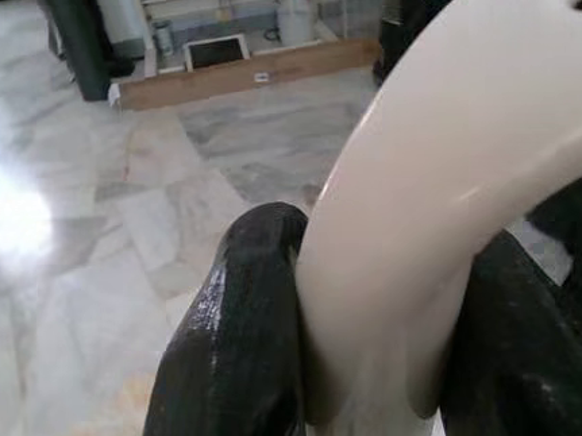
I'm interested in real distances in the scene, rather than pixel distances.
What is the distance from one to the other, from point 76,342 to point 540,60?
118.4 centimetres

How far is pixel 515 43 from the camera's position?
0.307 feet

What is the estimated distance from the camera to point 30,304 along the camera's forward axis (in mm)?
1247

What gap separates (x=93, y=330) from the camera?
45.46 inches

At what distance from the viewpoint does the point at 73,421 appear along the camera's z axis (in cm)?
97.5

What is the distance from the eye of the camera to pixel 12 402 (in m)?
1.024

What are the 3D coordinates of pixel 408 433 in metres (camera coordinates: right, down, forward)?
(0.018, 0.032, 0.081)

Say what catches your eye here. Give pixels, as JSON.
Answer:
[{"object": "curved cream dustpan handle", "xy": [498, 96]}]

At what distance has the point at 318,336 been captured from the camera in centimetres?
6.8

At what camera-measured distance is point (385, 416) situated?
74mm

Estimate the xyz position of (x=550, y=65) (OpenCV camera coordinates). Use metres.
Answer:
(0.043, -0.025, 0.090)

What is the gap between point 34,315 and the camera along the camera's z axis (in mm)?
1216
